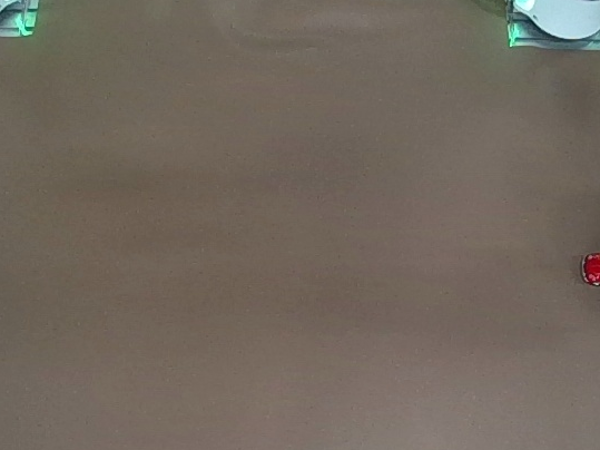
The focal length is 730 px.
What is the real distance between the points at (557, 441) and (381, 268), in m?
0.352
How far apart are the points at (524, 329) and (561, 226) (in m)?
0.181
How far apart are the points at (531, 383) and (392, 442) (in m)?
0.224
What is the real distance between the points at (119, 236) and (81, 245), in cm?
6.0
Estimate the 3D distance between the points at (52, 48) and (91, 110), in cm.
14.1
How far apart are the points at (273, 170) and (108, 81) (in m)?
0.323
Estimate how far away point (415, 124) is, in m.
1.194
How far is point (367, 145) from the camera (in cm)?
118.4
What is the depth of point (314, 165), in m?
1.171
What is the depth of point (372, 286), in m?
1.105
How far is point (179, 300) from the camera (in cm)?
110.2
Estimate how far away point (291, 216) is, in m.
1.144
